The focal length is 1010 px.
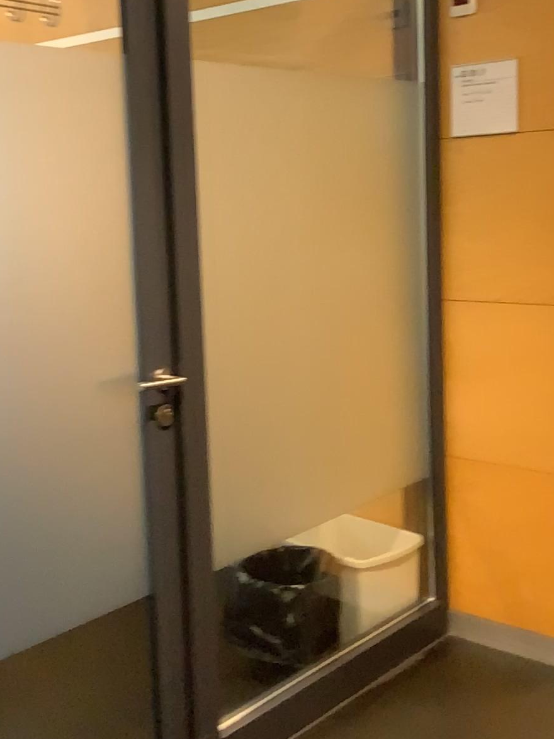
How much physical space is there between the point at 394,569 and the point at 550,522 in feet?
1.79

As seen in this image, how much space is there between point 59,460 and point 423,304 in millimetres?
1426

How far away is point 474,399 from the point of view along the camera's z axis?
314 cm

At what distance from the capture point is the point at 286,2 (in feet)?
11.0

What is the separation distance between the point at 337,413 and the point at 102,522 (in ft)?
3.16

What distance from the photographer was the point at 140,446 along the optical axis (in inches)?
91.0

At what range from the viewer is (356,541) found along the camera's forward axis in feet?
11.3

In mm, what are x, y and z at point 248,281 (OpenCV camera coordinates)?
(-72, -221, 2519)

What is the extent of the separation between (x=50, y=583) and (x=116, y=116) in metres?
1.01

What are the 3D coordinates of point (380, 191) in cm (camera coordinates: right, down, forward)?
(33, -56, 318)

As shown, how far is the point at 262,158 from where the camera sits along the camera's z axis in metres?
2.53

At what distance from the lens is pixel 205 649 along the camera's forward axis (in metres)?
2.46

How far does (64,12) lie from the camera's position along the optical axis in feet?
13.7

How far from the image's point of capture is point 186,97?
2268 mm

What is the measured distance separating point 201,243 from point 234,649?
4.46 ft

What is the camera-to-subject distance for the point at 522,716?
2.82 metres

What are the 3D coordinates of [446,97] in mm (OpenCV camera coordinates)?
(515, -825, 3023)

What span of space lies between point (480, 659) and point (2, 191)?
2.09 metres
